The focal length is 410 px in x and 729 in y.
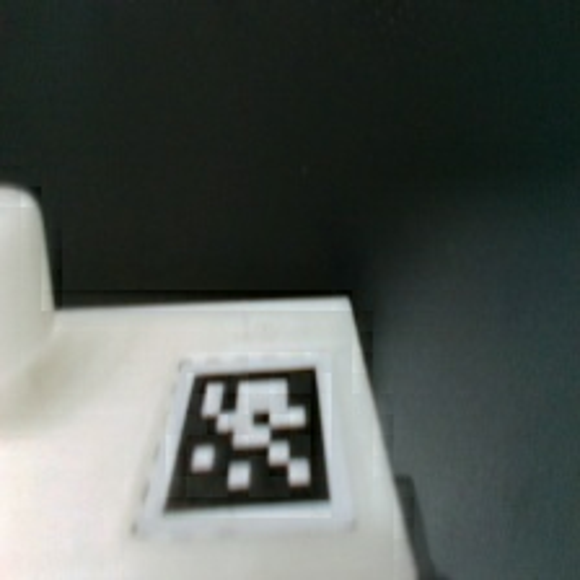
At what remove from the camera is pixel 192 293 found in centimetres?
9.1

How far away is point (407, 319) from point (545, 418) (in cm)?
3.8

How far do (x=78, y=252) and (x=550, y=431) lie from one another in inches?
4.41

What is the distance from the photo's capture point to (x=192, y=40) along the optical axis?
8.0cm

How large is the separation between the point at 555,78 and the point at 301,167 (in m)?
0.054

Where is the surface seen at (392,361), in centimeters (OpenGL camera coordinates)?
(2.3, -1.0, -9.5)

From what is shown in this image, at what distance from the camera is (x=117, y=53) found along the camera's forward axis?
3.17 inches

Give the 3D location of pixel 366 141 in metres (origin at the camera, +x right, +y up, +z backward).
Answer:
(0.015, 0.017, -0.086)

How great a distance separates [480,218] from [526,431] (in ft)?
0.112

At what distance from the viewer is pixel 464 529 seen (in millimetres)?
105

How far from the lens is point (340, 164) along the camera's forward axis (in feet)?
0.283

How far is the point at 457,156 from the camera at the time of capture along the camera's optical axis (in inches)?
3.42

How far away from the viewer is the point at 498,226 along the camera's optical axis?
9.0 centimetres

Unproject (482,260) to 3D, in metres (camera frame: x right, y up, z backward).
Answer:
(0.042, 0.003, -0.092)

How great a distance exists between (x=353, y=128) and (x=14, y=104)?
6.8cm

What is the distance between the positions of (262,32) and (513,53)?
5.1cm

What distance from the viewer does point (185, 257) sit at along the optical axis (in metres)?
0.089

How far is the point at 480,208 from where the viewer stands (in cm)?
8.9
